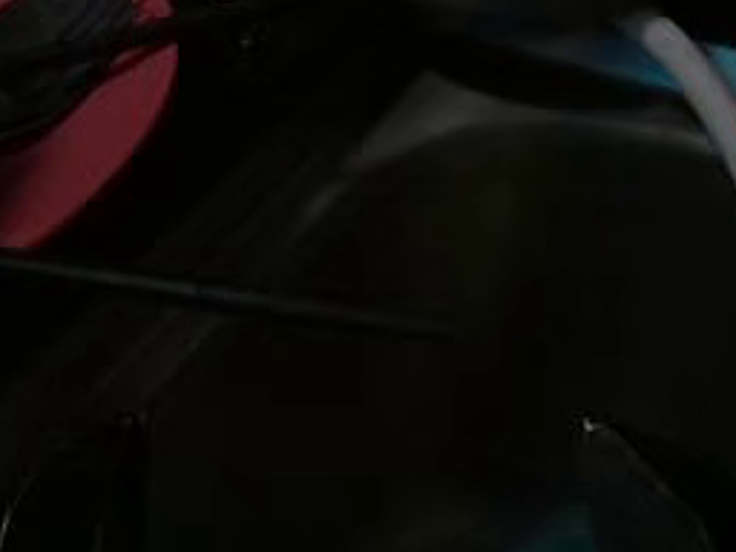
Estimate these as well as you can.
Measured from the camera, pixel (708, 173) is 35 cm away.
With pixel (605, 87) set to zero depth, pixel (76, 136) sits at -10 cm.
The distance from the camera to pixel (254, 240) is 30 cm.
